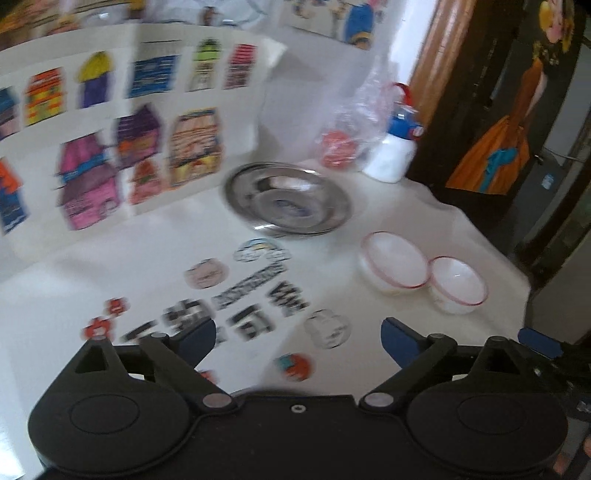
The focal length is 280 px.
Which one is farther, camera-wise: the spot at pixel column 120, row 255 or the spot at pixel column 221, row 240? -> the spot at pixel column 221, row 240
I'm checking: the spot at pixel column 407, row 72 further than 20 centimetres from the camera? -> yes
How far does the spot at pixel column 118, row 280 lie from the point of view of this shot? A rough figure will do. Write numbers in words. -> twenty-four centimetres
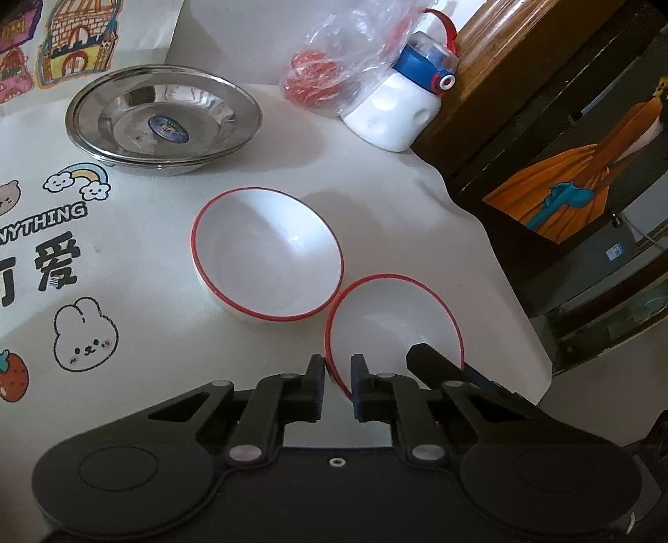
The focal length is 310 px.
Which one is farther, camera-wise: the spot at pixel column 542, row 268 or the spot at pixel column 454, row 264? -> the spot at pixel column 542, row 268
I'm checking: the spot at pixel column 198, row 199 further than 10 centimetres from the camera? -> yes
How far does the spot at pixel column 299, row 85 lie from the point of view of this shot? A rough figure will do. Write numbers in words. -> thirty centimetres
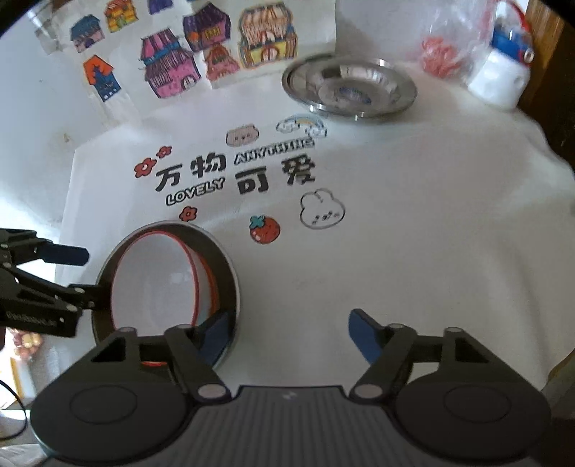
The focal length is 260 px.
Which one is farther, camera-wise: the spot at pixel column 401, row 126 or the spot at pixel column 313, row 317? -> the spot at pixel column 401, row 126
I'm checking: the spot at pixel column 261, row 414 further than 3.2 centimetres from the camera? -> yes
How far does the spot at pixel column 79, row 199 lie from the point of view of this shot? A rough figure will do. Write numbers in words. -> twenty-eight centimetres
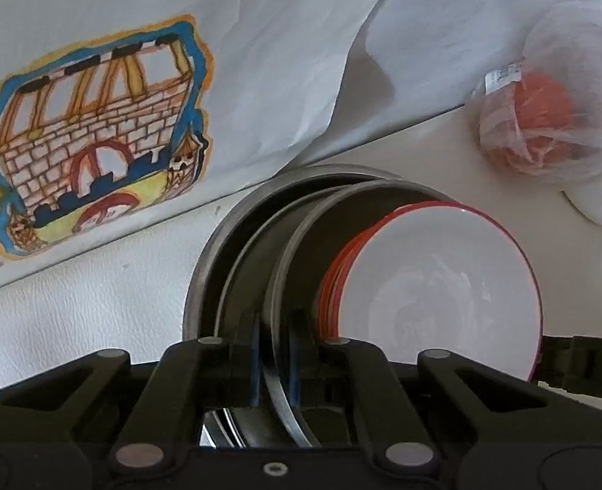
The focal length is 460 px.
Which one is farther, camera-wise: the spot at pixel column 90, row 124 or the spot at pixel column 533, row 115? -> the spot at pixel column 533, row 115
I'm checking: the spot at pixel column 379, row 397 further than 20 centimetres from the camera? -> no
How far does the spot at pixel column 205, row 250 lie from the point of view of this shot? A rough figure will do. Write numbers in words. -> eighteen centimetres
